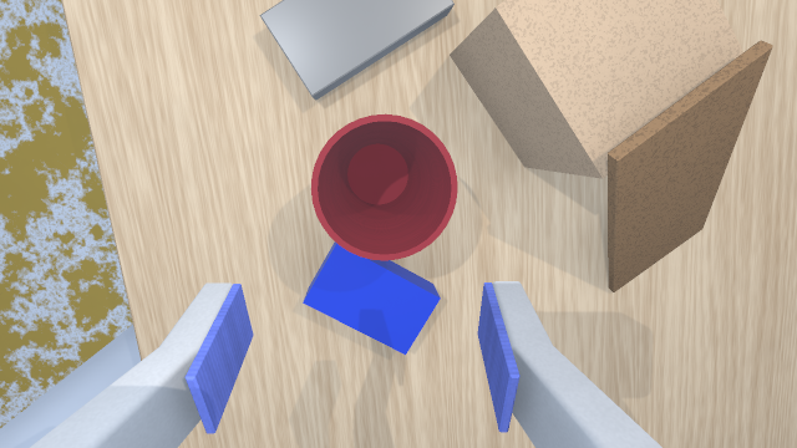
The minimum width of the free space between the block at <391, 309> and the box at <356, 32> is 9.1 centimeters.
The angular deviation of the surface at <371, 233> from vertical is 6 deg.
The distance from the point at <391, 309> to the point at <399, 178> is 8.8 centimeters.
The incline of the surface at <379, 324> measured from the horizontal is 0 deg.
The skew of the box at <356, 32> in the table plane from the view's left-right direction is 32 deg.
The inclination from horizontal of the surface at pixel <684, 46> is 0 deg.
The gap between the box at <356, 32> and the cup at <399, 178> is 3.7 centimeters.
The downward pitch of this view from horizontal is 78 deg.
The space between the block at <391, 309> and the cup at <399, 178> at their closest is 2.2 centimeters.
